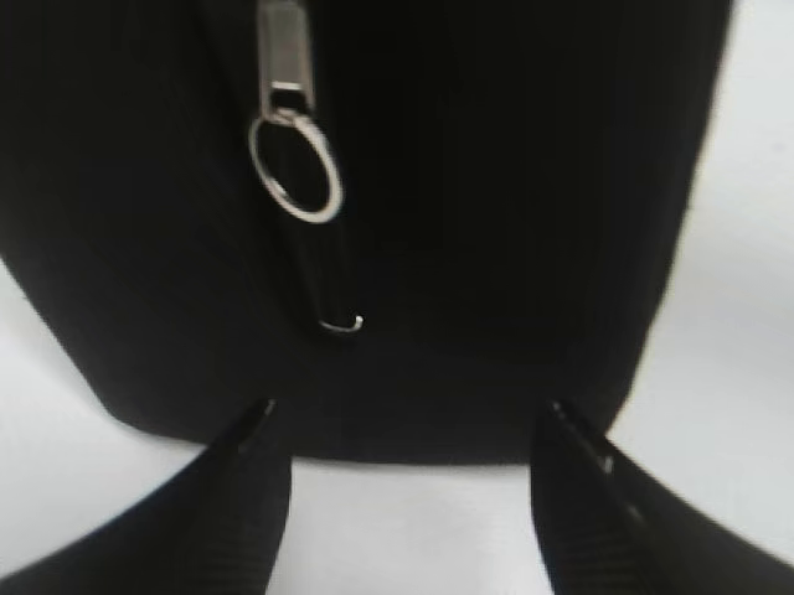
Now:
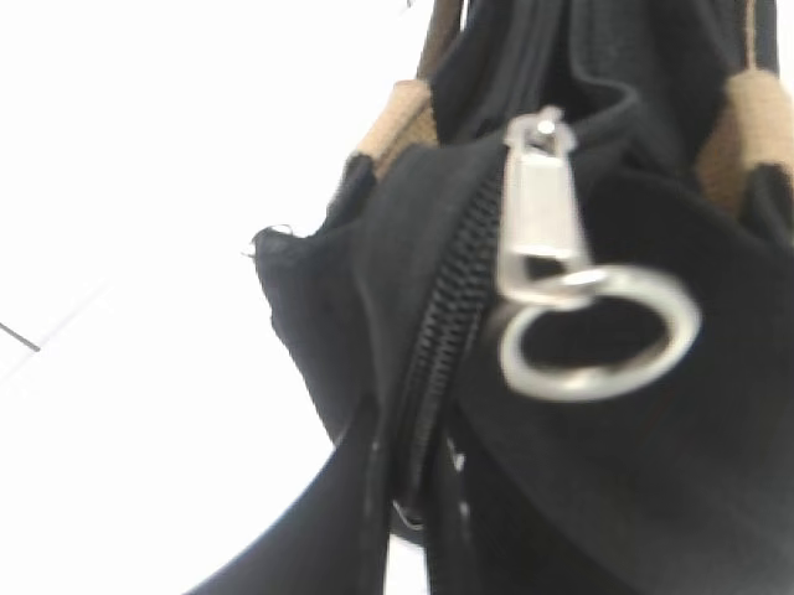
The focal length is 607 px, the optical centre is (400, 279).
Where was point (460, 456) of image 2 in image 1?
on the gripper
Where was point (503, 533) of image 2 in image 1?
on the gripper
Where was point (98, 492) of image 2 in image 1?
out of view
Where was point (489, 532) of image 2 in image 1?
on the gripper
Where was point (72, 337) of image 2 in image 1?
out of view
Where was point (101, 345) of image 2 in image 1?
out of view
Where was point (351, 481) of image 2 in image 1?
on the gripper
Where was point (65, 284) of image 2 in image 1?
out of view
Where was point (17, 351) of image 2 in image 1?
out of view
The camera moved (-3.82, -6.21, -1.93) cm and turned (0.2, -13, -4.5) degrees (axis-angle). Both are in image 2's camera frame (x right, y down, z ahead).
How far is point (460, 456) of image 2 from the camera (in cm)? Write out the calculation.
Match in image 1: it moves with the camera, so can't triangulate
Depth by eye ≈ 9.0 cm
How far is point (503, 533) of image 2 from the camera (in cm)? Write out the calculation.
Match in image 1: it moves with the camera, so can't triangulate
Depth by eye ≈ 7.3 cm
